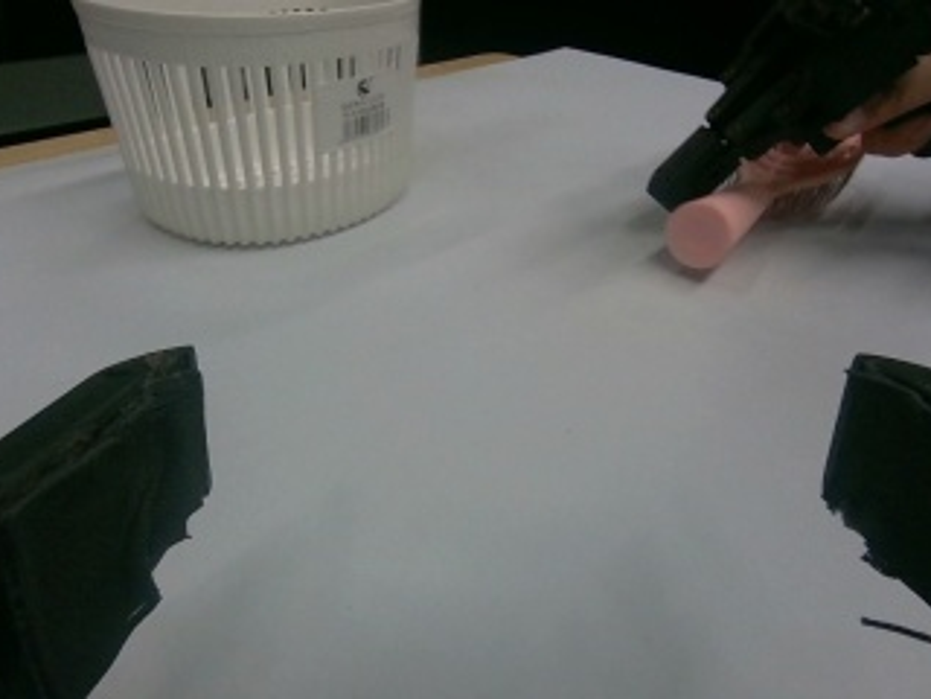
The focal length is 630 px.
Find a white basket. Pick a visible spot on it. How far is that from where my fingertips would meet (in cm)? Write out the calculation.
Where the fingertips would meet: at (510, 392), depth ≈ 11.4 cm
White basket: at (257, 88), depth ≈ 25.6 cm
Ahead = object depth - fingertip depth = 25.6 - 11.4 = 14.2 cm
Right of the fingertips ≈ -9.1 cm
Down from the fingertips ≈ -11.4 cm
Total distance = √(ahead² + right² + down²) = √(14.2² + (-9.1)² + (-11.4)²) = 20.4 cm
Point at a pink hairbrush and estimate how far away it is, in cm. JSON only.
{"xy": [784, 184], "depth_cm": 33.4}
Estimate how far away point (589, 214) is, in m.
0.355
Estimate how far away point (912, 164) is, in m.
0.451
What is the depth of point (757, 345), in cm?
25.9
